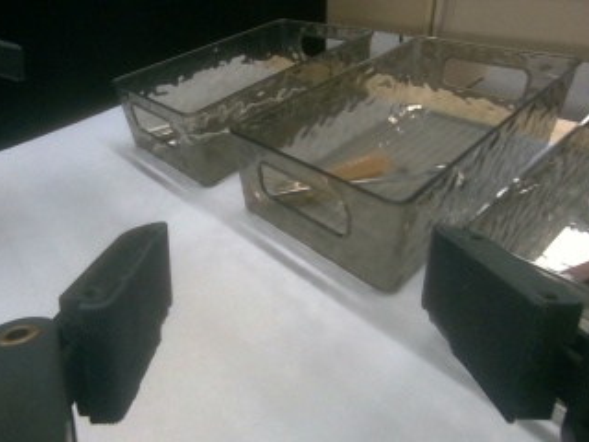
What's the length of the vector from the surface at (218,174) to the surface at (109,199)?
Answer: 4 in.
Is the separation between the surface at (532,400) and the camera under 4 in? Answer yes or no.
Answer: Yes.
Order the surface at (588,197) and the surface at (76,100) by distance to the camera: which is closest?
Answer: The surface at (588,197).
